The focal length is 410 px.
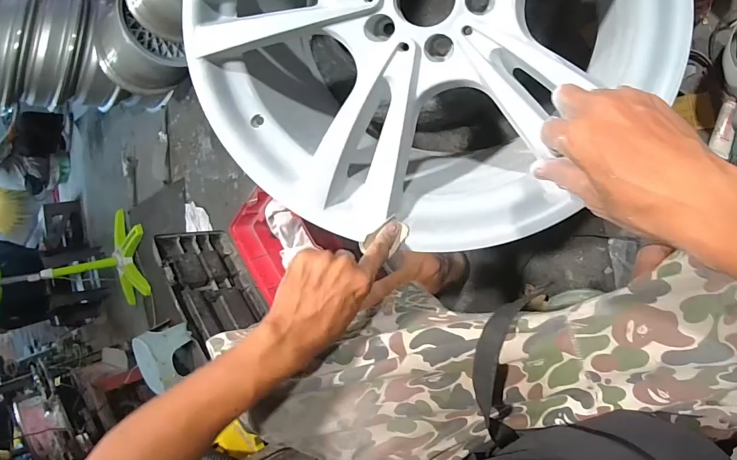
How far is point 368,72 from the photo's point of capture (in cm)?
42.5

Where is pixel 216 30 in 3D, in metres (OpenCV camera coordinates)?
(-0.182, -0.222, 0.407)

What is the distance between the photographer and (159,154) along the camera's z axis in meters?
1.374

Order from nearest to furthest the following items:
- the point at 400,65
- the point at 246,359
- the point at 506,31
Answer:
the point at 246,359 < the point at 506,31 < the point at 400,65

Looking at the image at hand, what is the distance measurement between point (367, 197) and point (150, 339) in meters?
1.326

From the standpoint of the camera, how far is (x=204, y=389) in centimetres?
30.5

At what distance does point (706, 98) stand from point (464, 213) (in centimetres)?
45.5

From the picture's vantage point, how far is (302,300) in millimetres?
361

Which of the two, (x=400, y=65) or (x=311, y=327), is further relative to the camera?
(x=400, y=65)

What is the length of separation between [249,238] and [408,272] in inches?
16.60

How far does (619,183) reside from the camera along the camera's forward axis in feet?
0.631

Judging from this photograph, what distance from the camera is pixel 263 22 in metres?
0.406

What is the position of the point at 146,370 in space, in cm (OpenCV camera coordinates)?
(-88.5, 53.0, 136.5)

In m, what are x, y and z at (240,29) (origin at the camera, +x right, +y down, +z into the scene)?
(-0.152, -0.222, 0.409)

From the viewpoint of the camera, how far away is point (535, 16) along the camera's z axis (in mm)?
494

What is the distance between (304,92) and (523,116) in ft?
1.136

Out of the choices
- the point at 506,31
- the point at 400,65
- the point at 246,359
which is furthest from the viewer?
the point at 400,65

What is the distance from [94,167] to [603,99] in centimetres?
277.7

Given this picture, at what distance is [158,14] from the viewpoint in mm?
886

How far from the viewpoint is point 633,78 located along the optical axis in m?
0.339

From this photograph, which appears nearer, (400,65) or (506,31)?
(506,31)

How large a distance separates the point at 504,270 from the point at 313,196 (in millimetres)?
423
